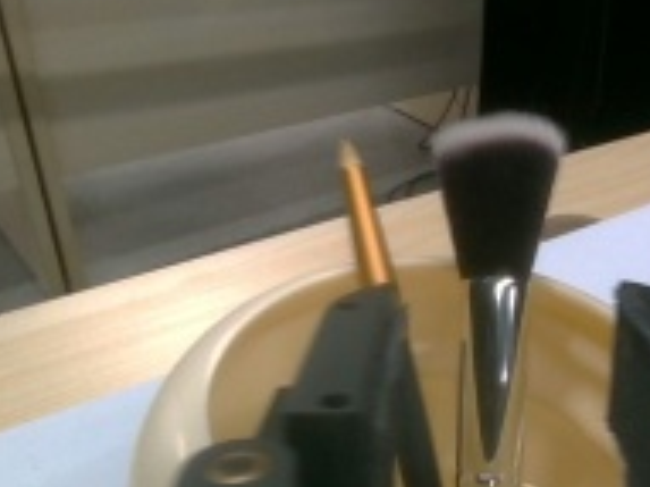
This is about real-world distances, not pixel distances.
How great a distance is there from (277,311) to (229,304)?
0.689 ft

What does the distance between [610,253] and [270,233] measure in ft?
4.622

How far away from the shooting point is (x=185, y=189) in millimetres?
1745

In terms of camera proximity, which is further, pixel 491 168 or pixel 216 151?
pixel 216 151

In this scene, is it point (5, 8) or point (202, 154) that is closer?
point (5, 8)

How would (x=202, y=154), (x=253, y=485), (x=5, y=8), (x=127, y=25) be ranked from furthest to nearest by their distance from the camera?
(x=202, y=154) → (x=127, y=25) → (x=5, y=8) → (x=253, y=485)

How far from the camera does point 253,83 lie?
5.005 ft

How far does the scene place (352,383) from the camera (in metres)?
0.077

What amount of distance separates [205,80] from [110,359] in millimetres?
1209

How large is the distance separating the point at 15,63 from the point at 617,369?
4.318 ft

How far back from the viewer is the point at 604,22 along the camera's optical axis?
1.369 meters

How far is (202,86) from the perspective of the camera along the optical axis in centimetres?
146.5

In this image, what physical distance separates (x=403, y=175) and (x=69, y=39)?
3.078 feet

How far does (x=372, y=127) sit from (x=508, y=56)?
0.705 metres

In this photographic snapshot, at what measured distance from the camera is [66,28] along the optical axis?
50.83 inches

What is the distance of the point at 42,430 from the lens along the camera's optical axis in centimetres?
25.1

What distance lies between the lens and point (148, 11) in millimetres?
1353

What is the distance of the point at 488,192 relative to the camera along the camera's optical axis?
0.435ft

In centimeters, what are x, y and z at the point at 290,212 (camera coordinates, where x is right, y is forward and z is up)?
(-7.3, 178.3, 6.9)

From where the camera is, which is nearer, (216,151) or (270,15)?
(270,15)

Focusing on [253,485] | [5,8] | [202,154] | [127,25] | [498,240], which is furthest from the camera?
[202,154]

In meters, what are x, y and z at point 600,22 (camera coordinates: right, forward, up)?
(0.519, 1.357, 0.417)

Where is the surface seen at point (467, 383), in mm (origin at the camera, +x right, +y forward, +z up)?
(26, 130, -25)
